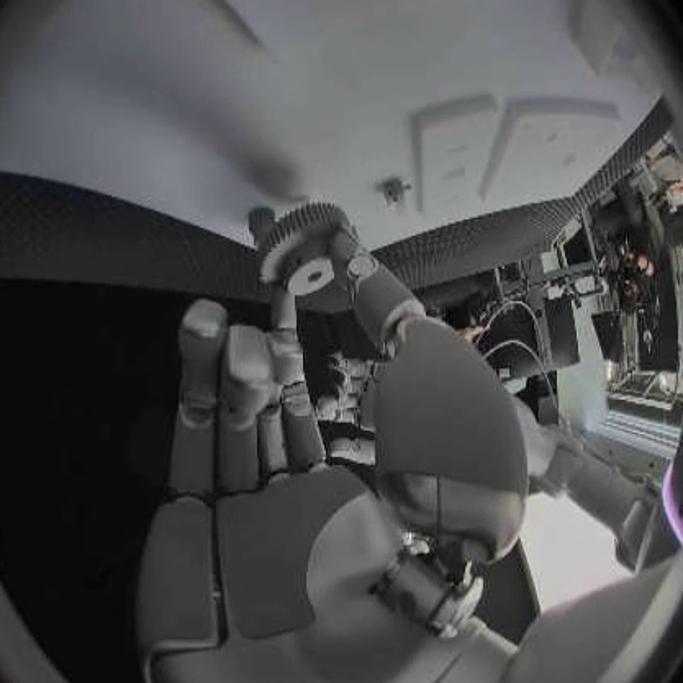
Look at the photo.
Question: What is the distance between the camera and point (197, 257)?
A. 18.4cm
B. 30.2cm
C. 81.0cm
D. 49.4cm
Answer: A

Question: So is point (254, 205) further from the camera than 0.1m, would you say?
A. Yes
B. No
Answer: A

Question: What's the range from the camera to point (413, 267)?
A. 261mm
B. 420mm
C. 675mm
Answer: B

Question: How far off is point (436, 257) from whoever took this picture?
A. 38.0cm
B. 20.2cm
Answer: A

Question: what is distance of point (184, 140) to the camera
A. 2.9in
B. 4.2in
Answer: A

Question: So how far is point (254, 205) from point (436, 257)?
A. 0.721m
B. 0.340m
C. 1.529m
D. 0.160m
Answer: B

